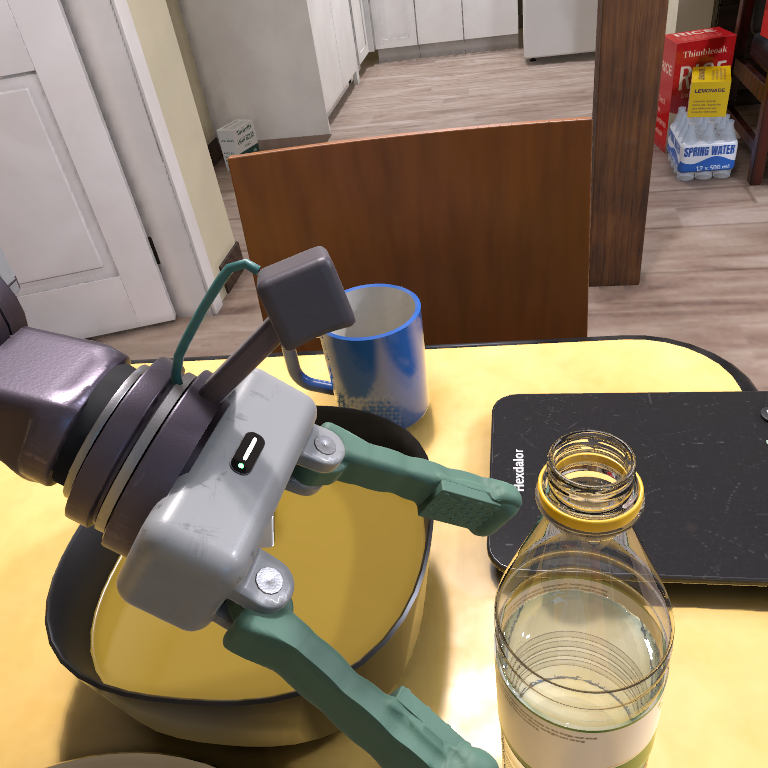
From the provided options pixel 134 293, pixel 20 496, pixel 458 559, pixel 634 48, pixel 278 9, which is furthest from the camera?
pixel 278 9

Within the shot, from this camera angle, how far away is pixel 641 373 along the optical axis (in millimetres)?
568

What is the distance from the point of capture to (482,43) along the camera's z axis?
14.218 feet

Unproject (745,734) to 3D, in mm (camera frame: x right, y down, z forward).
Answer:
(177, 172, 338)

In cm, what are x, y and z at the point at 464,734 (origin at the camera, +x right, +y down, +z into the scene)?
(4.2, 18.1, 35.6)

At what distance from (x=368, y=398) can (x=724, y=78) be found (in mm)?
2561

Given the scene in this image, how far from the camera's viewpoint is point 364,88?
402.5 centimetres

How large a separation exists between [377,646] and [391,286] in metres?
0.300

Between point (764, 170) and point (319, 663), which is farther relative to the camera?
point (764, 170)

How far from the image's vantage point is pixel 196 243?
2131mm

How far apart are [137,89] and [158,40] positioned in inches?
8.49

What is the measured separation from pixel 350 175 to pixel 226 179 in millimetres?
2773

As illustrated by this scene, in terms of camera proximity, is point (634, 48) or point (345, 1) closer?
point (634, 48)

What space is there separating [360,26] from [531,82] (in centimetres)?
118.6

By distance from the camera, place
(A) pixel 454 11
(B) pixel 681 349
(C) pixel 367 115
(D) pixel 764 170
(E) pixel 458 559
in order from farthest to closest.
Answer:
(A) pixel 454 11, (C) pixel 367 115, (D) pixel 764 170, (B) pixel 681 349, (E) pixel 458 559

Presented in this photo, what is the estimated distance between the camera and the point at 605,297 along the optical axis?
6.708ft

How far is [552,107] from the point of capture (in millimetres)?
3293

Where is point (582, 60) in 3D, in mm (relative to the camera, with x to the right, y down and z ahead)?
(1118, -1821, 3882)

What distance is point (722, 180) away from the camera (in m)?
2.572

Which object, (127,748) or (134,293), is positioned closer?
(127,748)

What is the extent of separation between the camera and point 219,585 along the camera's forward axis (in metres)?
0.207

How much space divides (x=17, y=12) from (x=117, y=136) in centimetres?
35.8

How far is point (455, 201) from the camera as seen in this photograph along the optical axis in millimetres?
739
